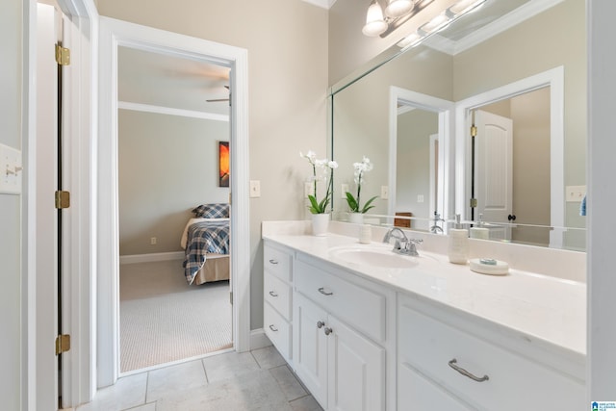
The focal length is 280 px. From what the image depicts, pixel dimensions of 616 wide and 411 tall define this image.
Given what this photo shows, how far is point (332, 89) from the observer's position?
2.25 meters

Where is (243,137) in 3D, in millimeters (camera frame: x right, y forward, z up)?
(-453, 1973, 476)

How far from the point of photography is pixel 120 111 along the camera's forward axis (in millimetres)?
4430

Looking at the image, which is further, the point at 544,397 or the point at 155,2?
the point at 155,2

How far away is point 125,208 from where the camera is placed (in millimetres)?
4531

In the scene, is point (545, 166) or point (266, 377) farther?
point (266, 377)

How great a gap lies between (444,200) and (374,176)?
59 cm

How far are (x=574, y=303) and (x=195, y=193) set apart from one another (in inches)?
200

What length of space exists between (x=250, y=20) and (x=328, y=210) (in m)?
1.51

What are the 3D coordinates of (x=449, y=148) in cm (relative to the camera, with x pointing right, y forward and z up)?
(70, 140, 28)

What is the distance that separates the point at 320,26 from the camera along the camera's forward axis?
7.52 ft

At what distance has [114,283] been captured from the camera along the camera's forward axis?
1.64 m

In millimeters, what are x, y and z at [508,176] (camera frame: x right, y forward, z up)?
(819, 1155, 118)

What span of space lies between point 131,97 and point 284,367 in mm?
4373

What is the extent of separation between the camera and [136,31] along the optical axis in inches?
66.5

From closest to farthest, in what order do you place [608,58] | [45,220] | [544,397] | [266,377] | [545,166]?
[608,58] < [544,397] < [545,166] < [45,220] < [266,377]

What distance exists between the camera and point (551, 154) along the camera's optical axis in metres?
1.02

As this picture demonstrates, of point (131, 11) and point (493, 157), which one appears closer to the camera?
point (493, 157)

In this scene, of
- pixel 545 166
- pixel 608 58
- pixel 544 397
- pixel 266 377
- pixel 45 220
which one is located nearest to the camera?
pixel 608 58

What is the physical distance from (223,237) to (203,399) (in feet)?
7.21

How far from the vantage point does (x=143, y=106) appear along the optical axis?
4.54 meters

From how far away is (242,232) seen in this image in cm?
197

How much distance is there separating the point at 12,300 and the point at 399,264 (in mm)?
1349
